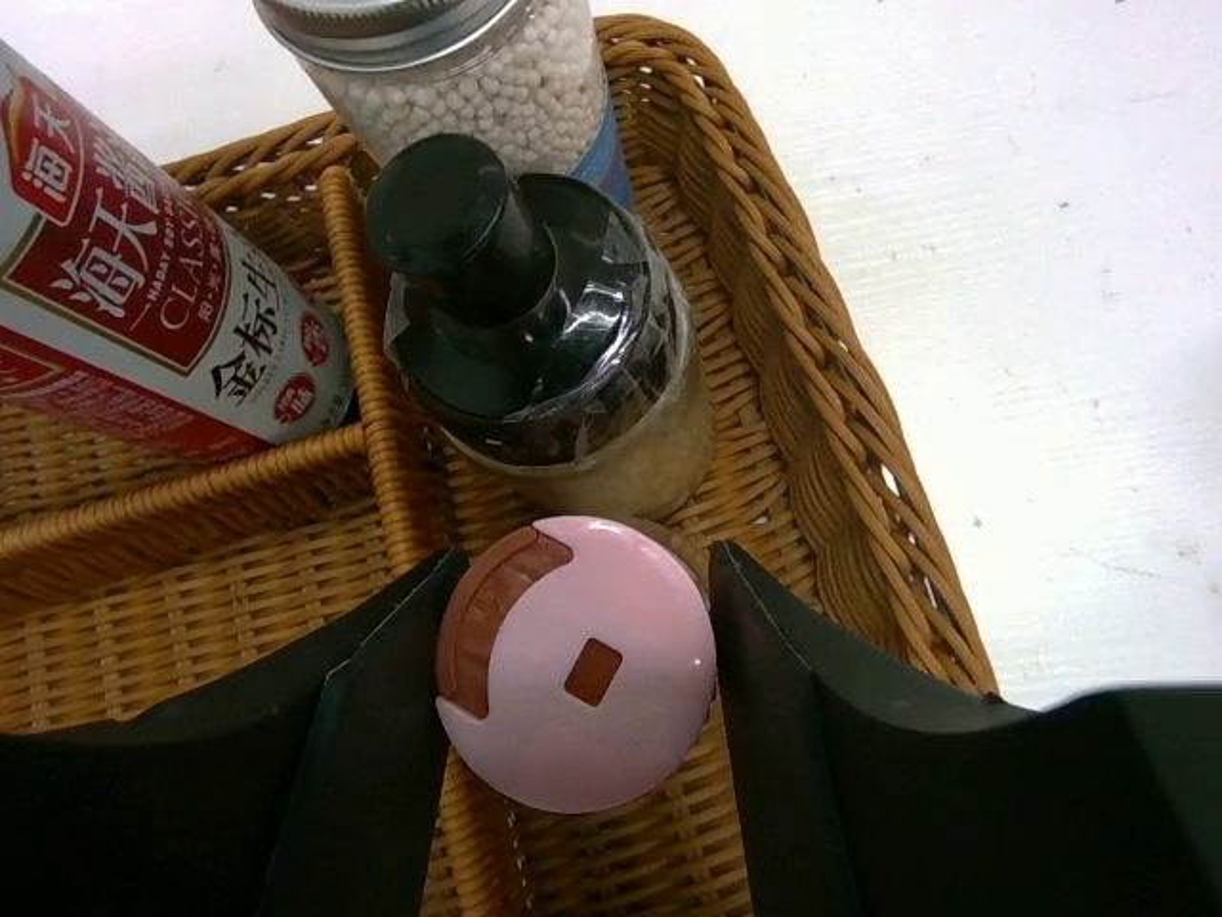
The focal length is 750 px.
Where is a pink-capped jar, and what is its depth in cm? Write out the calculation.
Location: (575, 644)
Endpoints: (576, 516), (576, 812)
Span in the image = 812 − 516 = 296 px
Actual span ≈ 4.5 cm
Depth = focal length × actual span ÷ span in the image = 750 × 4.5 ÷ 296 = 11.4 cm
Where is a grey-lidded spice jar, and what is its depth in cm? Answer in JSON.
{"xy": [499, 71], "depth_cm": 13.6}
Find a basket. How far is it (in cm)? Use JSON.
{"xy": [155, 574], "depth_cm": 25.8}
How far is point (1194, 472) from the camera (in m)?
0.23
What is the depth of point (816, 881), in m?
0.07
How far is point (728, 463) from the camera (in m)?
0.24
